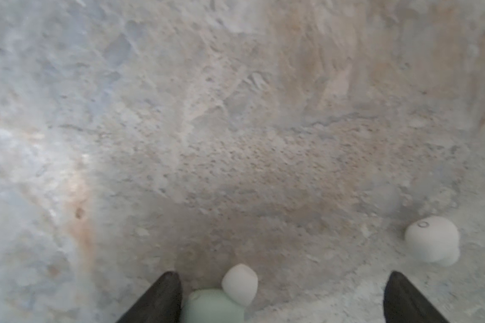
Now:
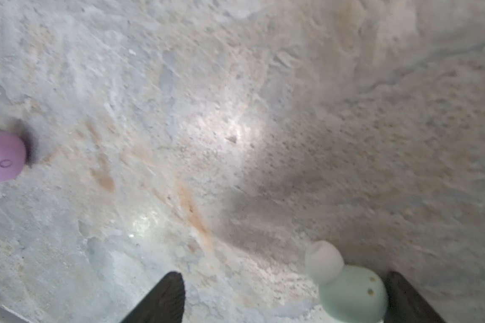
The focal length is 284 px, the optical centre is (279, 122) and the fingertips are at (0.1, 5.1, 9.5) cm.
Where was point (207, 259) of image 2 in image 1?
[74, 286]
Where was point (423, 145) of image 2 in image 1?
[331, 174]
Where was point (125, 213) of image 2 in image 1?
out of view
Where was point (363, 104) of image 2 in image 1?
[303, 135]
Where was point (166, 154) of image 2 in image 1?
[72, 136]
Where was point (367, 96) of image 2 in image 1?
[307, 129]
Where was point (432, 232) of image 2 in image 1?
[321, 242]
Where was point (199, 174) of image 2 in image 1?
[115, 170]
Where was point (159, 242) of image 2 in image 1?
out of view
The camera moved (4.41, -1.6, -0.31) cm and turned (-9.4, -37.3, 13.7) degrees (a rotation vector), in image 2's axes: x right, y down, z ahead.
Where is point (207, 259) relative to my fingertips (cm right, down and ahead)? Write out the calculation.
Match in image 1: (74, 286)
Lens distortion: small
Without the rotation = (74, 286) rotated by (9.4, 37.3, -13.7) degrees = (319, 223)
Parallax in x = 319 − 207 = 112 px
Pixels from centre = 319 − 279 = 40 px
Depth = (focal length × move right − pixels from centre × move ahead) ÷ parallax = (284 × 4.41 − 40 × (-0.31)) ÷ 112 = (1252.44 − (-12.4)) ÷ 112 = 1264.84 ÷ 112 = 11.3 cm
Right of the camera ≈ -2.8 cm
Down from the camera ≈ 5.0 cm
From the fingertips = (right, down, depth) − fingertips = (-2.8, 5.0, 11.3) − (0.1, 5.1, 9.5) = (-2.9, -0.1, 1.8) cm
Between the fingers? maybe
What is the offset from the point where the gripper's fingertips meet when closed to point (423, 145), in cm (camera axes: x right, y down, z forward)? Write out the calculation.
Match in image 1: (331, 174)
Lens distortion: small
Without the rotation = (331, 174) rotated by (9.4, 37.3, -13.7) degrees = (598, 89)
Parallax in x = 598 − 423 = 175 px
Pixels from centre = 598 − 279 = 319 px
Depth = (focal length × move right − pixels from centre × move ahead) ÷ parallax = (284 × 4.41 − 319 × (-0.31)) ÷ 175 = (1252.44 − (-98.89)) ÷ 175 = 1351.33 ÷ 175 = 7.7 cm
Right of the camera = (x − centre x) × depth ÷ focal length = (423 − 279) × 7.7 ÷ 284 = 3.9 cm
Down from the camera = (y − centre y) × depth ÷ focal length = (145 − 122) × 7.7 ÷ 284 = 0.6 cm
From the fingertips = (right, down, depth) − fingertips = (3.9, 0.6, 7.7) − (0.1, 5.1, 9.5) = (3.8, -4.5, -1.8) cm
Between the fingers? no
